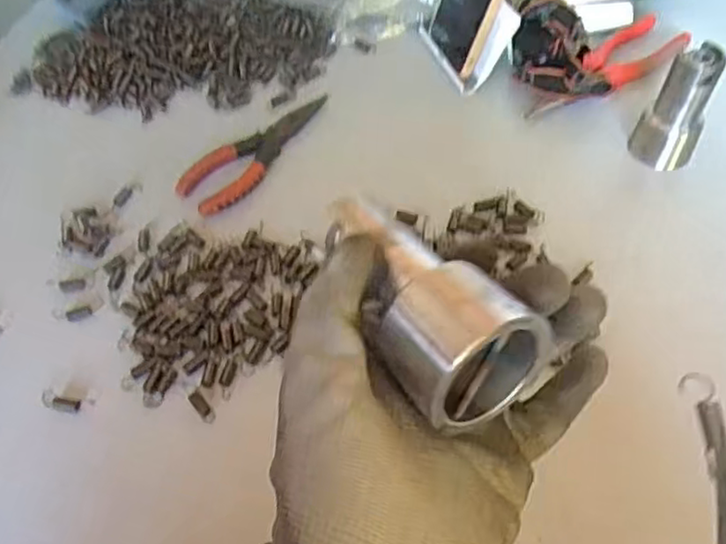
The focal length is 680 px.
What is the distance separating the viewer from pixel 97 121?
1.898ft

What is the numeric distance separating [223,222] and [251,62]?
18.2 cm

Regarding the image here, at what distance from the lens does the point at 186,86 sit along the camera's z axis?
1.974ft

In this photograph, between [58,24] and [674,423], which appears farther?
[58,24]

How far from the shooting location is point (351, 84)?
2.010 ft

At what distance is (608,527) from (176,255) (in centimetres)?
34.3

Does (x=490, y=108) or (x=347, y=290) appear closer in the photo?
(x=347, y=290)

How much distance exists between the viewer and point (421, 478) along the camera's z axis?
0.702 ft

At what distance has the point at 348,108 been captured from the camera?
1.955 ft

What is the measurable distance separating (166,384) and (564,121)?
40.0 cm

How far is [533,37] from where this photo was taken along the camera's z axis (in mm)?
613

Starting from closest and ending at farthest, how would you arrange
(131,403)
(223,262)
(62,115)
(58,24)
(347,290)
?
(347,290) → (131,403) → (223,262) → (62,115) → (58,24)

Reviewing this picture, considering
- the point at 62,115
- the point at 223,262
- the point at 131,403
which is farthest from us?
the point at 62,115

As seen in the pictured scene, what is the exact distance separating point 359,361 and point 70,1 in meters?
0.59

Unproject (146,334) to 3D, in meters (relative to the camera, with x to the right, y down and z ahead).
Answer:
(-0.149, 0.043, 0.464)

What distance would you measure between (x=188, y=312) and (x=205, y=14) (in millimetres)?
329

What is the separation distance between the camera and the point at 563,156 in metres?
0.59

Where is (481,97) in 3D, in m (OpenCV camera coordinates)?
(0.106, -0.156, 0.612)

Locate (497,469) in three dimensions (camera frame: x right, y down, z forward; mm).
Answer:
(48, 71, 245)

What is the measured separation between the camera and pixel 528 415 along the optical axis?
26.8 cm

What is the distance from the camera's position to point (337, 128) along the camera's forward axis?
1.922ft

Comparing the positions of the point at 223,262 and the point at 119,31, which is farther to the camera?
the point at 119,31

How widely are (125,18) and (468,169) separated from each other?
35.4 cm
